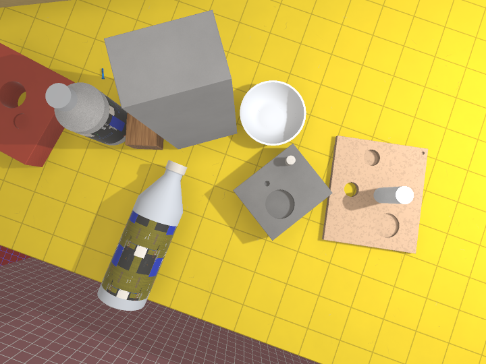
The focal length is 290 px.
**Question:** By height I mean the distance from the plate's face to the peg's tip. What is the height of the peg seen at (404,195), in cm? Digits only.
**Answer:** 6.7

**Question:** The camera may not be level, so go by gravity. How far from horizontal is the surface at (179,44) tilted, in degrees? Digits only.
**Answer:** 0

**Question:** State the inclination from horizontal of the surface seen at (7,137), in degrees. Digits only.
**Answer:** 0

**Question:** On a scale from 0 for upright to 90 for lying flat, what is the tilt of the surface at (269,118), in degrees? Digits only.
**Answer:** 90

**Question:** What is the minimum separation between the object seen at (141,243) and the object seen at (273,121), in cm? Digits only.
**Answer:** 10.6

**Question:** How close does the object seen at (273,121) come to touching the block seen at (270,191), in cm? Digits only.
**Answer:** 0.6

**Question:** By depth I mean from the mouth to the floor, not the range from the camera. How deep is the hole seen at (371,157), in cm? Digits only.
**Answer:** 0.8

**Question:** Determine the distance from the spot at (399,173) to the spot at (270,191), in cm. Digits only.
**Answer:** 21.5

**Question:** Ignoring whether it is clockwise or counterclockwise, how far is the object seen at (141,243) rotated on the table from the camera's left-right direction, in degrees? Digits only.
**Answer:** 68

